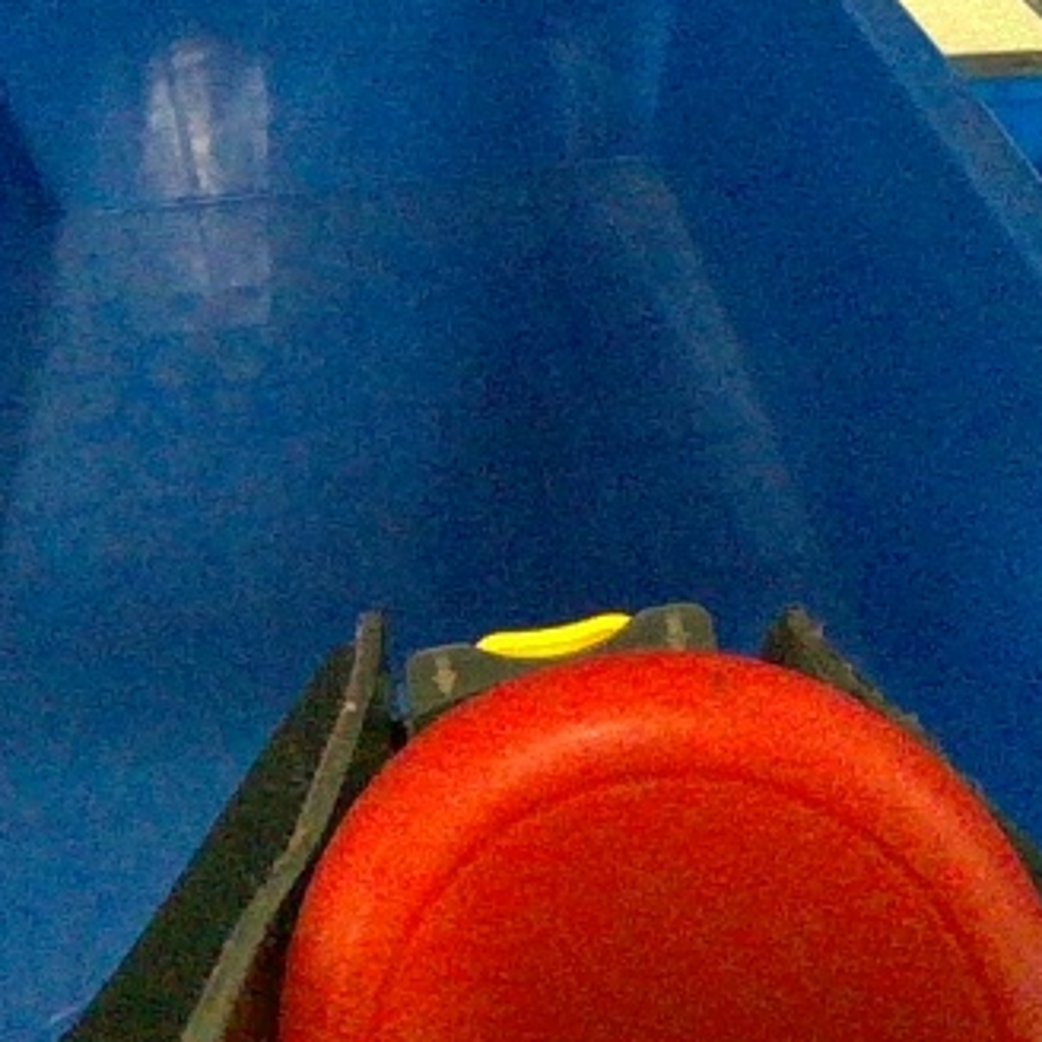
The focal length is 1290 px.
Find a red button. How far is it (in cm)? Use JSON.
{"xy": [684, 916], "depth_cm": 6.2}
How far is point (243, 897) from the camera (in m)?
0.066
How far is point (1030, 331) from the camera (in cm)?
30.4
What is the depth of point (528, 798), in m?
0.064
